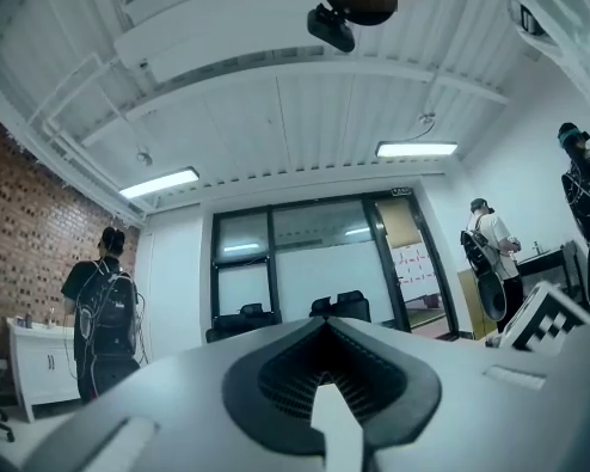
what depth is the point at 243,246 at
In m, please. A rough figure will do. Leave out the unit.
2.7

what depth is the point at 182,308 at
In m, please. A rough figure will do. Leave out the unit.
2.2

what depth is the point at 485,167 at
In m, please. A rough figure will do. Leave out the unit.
1.7

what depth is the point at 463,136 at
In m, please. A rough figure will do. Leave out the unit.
1.8

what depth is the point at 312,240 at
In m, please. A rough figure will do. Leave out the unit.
2.7

